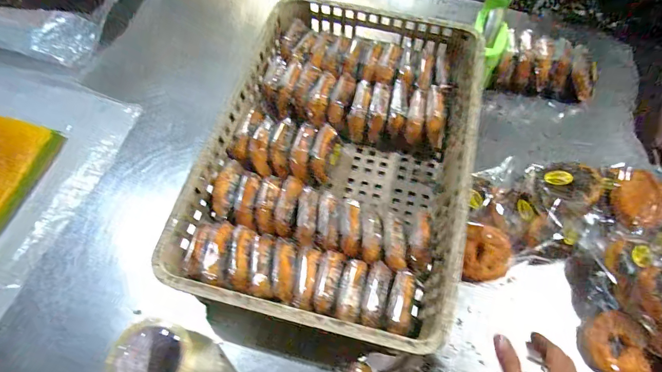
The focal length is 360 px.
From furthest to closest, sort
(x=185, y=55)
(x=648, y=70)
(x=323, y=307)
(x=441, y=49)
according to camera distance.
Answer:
(x=185, y=55)
(x=648, y=70)
(x=441, y=49)
(x=323, y=307)

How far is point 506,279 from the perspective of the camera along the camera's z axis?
61.6 cm

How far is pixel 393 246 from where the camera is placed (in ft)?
1.777

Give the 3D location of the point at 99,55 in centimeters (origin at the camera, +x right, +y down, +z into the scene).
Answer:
(-55.2, -30.9, 90.2)

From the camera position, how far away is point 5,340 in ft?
1.935

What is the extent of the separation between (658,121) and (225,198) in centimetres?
88.5

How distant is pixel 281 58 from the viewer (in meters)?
0.728

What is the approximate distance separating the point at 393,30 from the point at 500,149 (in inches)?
13.06

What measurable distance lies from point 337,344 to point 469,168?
0.353 metres

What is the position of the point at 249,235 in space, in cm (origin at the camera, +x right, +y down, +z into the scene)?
(-12.8, 7.8, 57.1)

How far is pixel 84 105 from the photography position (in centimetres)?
100.1

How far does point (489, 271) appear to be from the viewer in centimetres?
59.9

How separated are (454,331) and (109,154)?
0.729 metres

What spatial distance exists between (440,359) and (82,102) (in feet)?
3.478

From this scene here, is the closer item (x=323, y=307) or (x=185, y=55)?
(x=323, y=307)

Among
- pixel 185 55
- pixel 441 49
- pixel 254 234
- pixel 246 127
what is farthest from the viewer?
pixel 185 55

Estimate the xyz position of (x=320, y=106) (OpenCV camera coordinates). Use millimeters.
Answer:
(-18, -148, 700)

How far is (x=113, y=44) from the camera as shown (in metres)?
0.933

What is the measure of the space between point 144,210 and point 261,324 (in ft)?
1.033

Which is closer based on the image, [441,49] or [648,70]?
[441,49]

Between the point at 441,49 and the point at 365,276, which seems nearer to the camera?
the point at 365,276

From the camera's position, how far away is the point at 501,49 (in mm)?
744

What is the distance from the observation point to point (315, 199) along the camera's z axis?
592 millimetres
